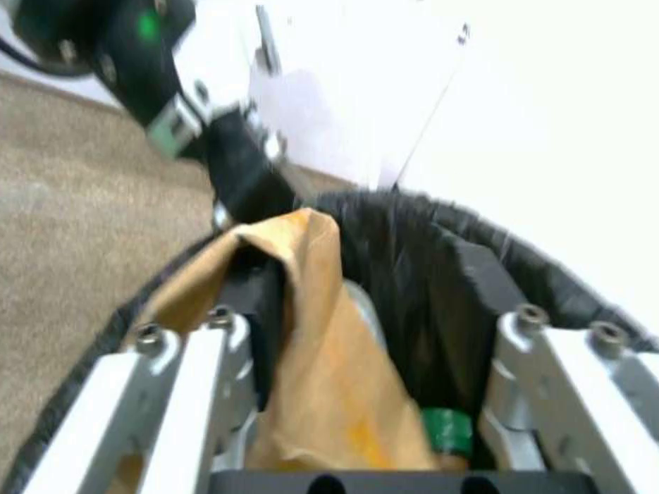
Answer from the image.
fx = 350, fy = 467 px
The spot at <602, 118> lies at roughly 55.4 cm from the camera.
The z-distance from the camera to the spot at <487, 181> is 74.6 cm.
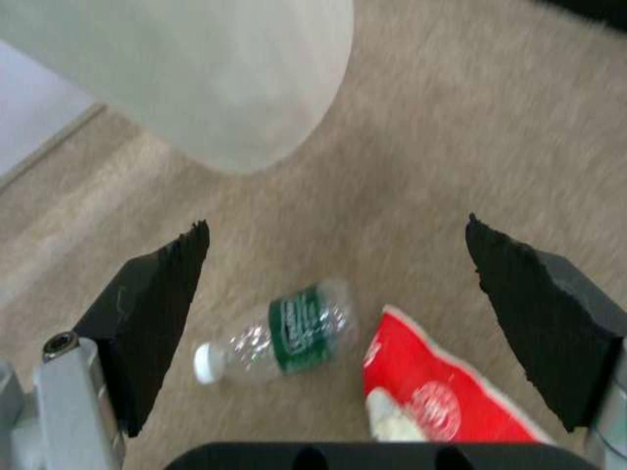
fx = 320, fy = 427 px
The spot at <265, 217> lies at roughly 47.1 cm from the camera.
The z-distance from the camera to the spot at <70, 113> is 64.6 cm.
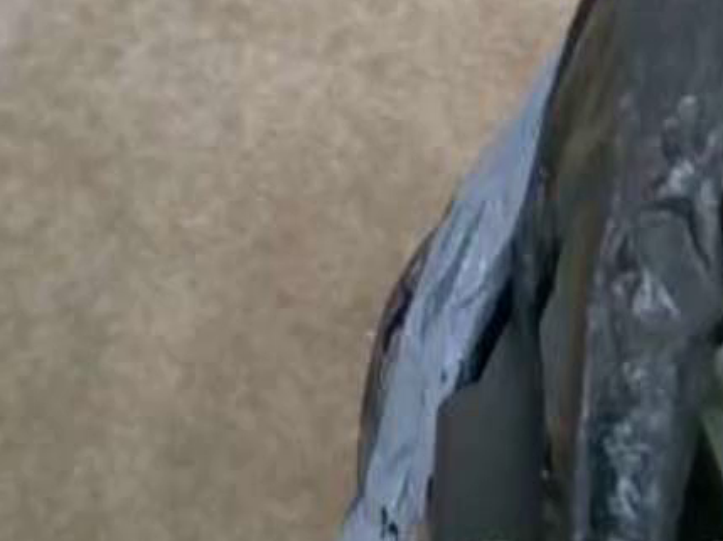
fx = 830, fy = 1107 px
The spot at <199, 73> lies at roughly 47.7 cm from the camera.
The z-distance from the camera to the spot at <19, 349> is 40.3 cm.
